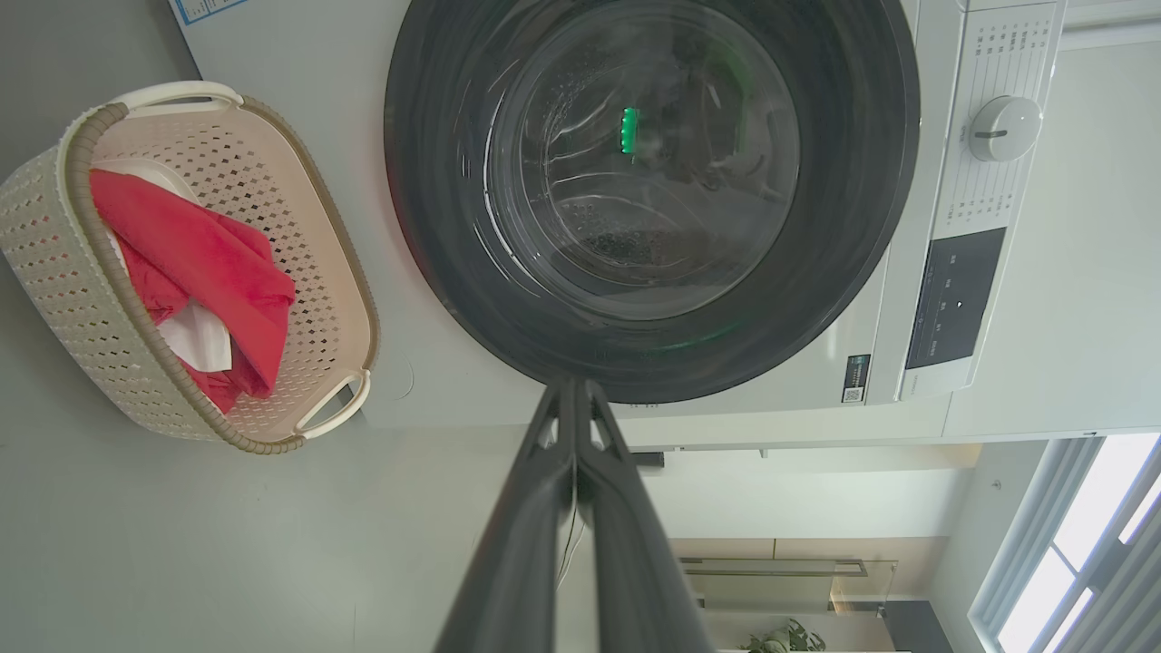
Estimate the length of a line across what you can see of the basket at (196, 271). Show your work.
Real size: about 26.8 cm
Edges: (97, 108), (301, 443)
Apparent size = sqrt((301 - 97)^2 + (443 - 108)^2) = 392 px
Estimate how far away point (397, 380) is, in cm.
56.3
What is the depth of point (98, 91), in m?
0.35
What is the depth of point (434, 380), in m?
0.56
